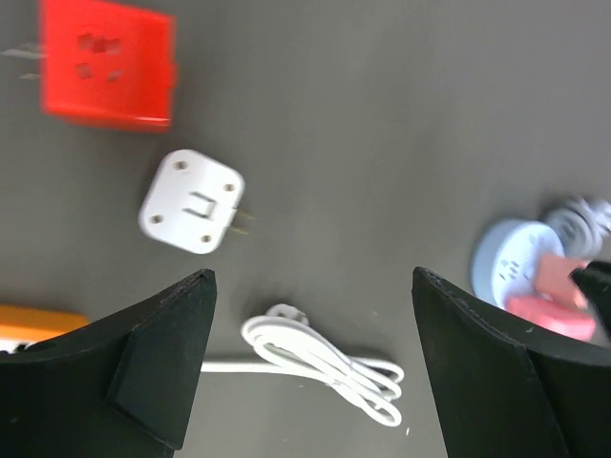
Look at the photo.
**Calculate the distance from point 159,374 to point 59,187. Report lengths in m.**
0.201 metres.

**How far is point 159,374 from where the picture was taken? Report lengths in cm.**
9.6 centimetres.

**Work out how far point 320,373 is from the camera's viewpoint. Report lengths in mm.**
304 millimetres.

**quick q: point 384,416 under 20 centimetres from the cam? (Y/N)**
N.

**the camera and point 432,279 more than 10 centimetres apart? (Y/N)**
Y.

